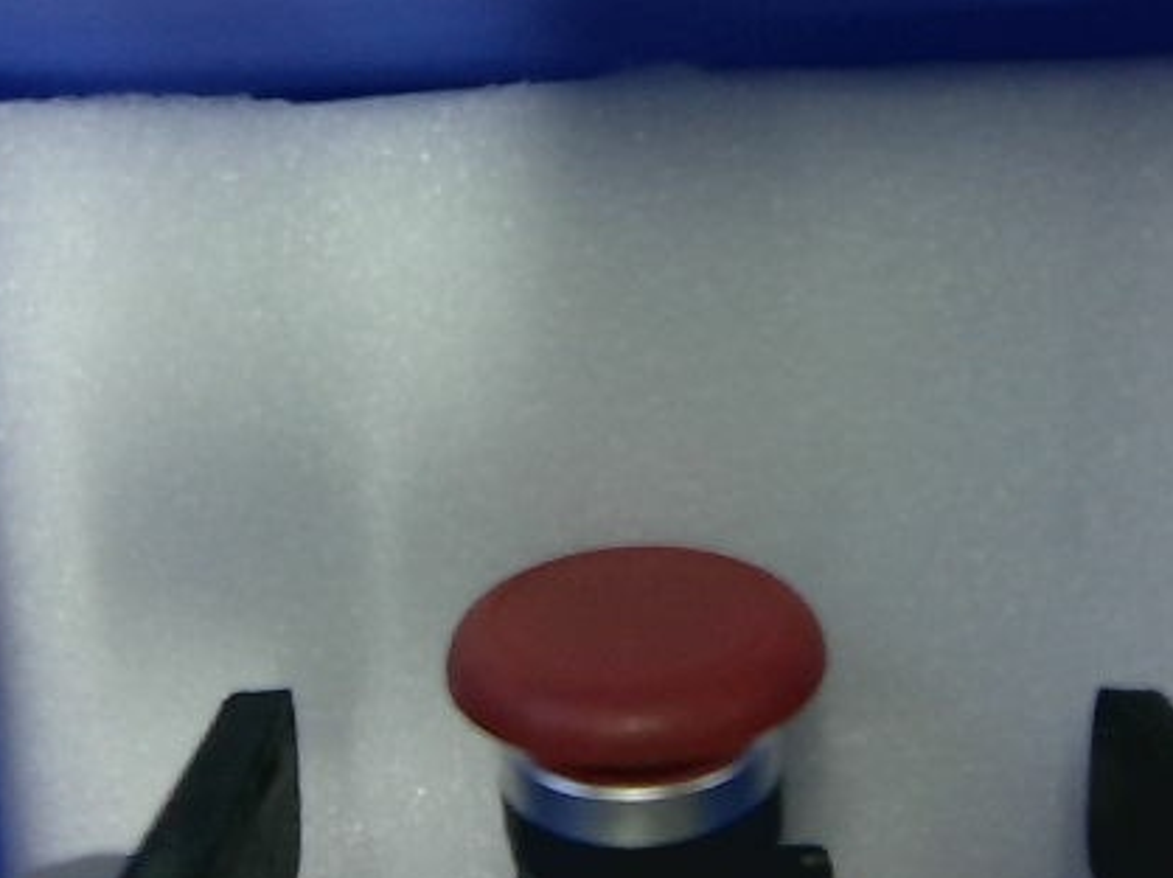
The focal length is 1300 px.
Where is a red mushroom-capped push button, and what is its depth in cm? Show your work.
Pixel: (613, 663)
Endpoints: (450, 666), (823, 666)
Span in pixels = 823 − 450 = 373 px
Real span ≈ 3.7 cm
Depth = focal length × real span ÷ span in pixels = 1300 × 3.7 ÷ 373 = 12.9 cm
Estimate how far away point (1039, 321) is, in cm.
14.9
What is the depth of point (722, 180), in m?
0.148
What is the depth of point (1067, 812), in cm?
15.6
